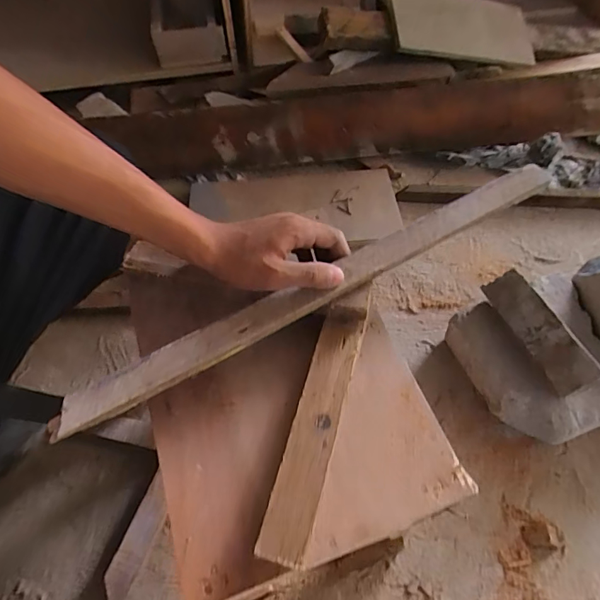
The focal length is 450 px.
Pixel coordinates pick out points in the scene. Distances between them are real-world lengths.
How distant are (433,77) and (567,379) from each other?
69.6 cm

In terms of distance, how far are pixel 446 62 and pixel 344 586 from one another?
0.963 m

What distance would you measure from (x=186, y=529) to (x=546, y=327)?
0.474 meters

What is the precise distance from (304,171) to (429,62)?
349mm

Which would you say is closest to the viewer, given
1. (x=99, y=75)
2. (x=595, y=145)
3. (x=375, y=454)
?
(x=375, y=454)

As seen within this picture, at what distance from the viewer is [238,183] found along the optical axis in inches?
33.71

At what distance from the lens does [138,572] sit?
1.601 ft

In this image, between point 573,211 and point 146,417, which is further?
point 573,211

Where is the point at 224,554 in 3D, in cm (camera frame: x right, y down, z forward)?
(-5.4, 18.1, 32.0)

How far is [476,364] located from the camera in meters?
0.606

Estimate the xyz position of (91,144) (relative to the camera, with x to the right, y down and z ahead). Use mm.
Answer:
(-152, -113, 326)

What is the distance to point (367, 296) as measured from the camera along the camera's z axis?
1.296 ft

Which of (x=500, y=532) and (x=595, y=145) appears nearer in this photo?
(x=500, y=532)

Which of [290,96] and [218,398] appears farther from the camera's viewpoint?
[290,96]

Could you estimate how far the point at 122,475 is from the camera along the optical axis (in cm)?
55.9

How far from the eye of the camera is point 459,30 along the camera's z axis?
0.907m

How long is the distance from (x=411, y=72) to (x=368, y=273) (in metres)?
0.697

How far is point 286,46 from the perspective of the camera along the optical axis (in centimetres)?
97.1

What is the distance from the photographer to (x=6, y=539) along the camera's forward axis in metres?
0.533

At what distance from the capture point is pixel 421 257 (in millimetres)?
764

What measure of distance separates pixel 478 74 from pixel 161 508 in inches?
39.62

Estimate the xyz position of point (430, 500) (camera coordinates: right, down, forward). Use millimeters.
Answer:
(100, 153, 343)

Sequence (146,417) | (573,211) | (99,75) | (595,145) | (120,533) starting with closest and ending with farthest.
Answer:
(120,533) < (146,417) < (573,211) < (595,145) < (99,75)
